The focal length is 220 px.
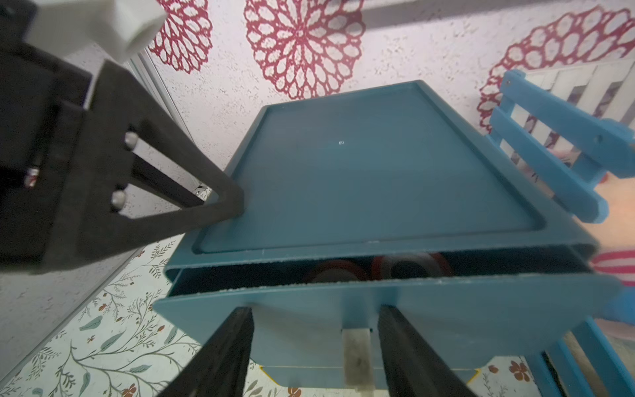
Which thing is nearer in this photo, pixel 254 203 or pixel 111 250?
pixel 111 250

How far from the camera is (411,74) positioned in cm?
35.3

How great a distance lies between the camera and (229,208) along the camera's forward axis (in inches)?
4.94

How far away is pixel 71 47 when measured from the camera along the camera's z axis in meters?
0.113

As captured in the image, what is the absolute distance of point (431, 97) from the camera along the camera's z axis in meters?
0.197

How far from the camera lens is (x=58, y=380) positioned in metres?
0.300

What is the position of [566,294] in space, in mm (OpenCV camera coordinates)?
(89, 33, 79)

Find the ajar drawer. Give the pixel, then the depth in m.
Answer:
[446, 302], 0.087 m

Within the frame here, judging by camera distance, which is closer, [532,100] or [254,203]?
[254,203]

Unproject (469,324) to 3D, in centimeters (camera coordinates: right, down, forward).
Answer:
(6.8, 5.3, 9.7)

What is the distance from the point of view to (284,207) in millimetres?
132

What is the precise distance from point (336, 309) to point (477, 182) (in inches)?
3.80

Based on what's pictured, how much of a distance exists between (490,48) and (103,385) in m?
0.664

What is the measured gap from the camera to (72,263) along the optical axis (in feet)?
0.219

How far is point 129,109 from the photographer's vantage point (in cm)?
8.1

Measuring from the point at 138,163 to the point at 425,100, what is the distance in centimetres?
21.9

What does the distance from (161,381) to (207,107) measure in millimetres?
483

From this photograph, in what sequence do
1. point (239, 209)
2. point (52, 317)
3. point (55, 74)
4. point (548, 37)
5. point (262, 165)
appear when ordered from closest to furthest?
point (55, 74)
point (239, 209)
point (262, 165)
point (548, 37)
point (52, 317)
